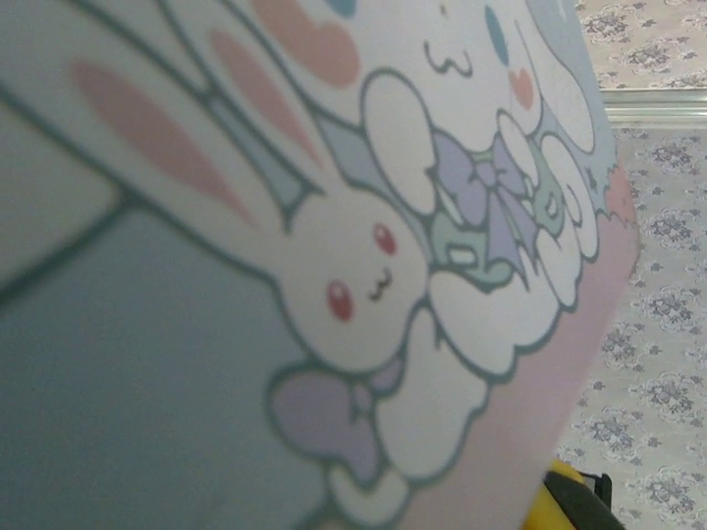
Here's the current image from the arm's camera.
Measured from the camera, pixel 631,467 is 53.7 cm away.
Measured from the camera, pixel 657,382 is 55.7 cm away.
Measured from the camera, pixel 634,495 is 52.8 cm away.
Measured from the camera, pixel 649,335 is 57.5 cm away.
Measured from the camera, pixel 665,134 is 64.6 cm away.
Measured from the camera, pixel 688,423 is 53.6 cm away.
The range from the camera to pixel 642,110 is 64.8 cm.
